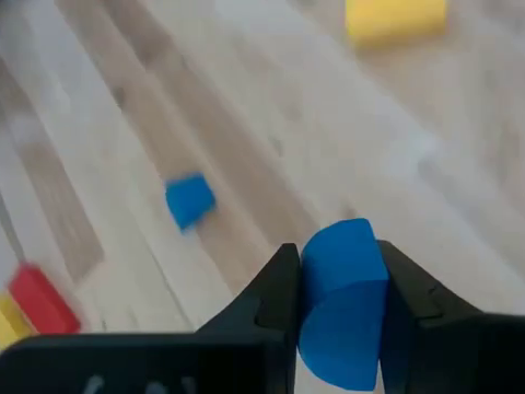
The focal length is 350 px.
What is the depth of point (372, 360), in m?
0.09
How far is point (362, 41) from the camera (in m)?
0.24
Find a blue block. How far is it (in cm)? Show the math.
Pixel: (189, 193)
Edges: (180, 179), (199, 218)
Apparent span = √((199 - 180)² + (218 - 179)²) = 43 px
Real span ≈ 3.6 cm
Depth = focal length × real span / apparent span = 350 × 3.6 / 43 = 29.3 cm
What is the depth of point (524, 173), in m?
0.20
